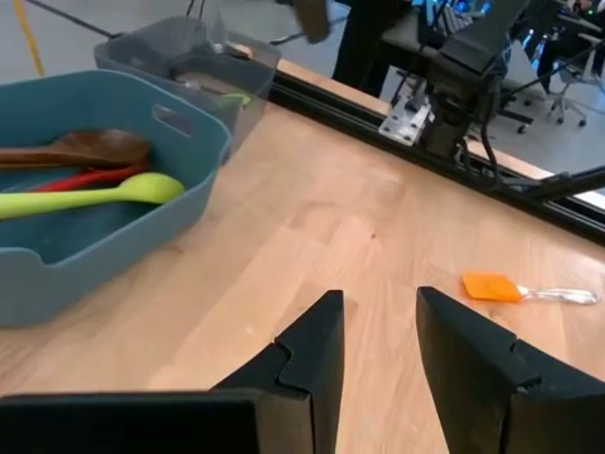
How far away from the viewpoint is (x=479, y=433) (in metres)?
0.07

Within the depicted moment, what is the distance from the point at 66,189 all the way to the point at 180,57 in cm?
30.6

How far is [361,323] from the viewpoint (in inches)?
12.39

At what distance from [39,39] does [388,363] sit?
9.884ft

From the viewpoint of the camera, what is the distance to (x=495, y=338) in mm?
71

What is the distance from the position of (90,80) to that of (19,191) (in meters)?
0.11

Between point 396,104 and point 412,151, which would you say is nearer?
point 412,151

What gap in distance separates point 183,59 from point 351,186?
0.942 feet

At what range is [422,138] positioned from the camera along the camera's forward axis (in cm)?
54.4

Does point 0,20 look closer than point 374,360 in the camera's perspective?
No

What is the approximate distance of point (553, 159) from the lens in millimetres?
2937

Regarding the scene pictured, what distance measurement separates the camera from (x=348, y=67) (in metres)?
0.89

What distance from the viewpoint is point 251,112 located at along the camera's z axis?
1.540 feet

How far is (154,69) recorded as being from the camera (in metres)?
0.50

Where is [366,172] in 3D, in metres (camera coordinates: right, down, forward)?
(0.079, -0.067, 0.496)

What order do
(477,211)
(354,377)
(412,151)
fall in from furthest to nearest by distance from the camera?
(412,151) > (477,211) > (354,377)

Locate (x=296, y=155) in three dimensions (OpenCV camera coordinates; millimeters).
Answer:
(-5, -84, 487)

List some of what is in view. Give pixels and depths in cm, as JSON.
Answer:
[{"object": "green spoon", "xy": [71, 199], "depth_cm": 27.3}, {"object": "wooden spoon", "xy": [46, 150], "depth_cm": 30.0}]
